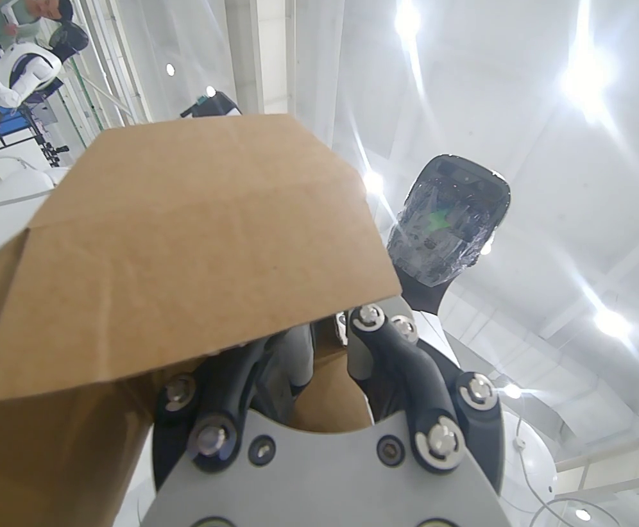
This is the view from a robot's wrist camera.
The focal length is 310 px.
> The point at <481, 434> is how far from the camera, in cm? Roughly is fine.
I'd say 7 centimeters.
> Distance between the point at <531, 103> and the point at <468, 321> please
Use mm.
3614 millimeters or so.
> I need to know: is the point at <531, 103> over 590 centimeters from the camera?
No.
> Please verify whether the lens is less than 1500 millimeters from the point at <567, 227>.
No.
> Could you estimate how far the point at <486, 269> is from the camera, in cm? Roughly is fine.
About 486 centimeters.
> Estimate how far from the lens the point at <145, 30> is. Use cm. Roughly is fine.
The depth is 520 centimeters.
